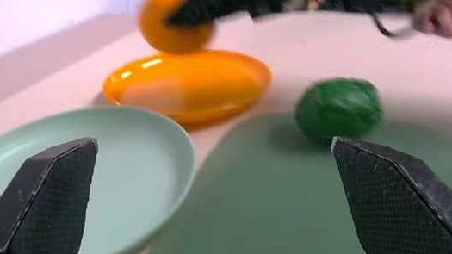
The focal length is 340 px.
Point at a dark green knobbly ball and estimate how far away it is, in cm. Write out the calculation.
Position in the image: (340, 107)
Endpoints: (296, 119), (380, 101)
Span in the image = √((380 − 296)² + (119 − 101)²) = 86 px
Actual span ≈ 6.5 cm
Distance from the camera = focal length × actual span / span in the image = 340 × 6.5 / 86 = 25.7 cm
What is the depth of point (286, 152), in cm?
27.8
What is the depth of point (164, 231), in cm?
21.5
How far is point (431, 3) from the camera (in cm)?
28.7
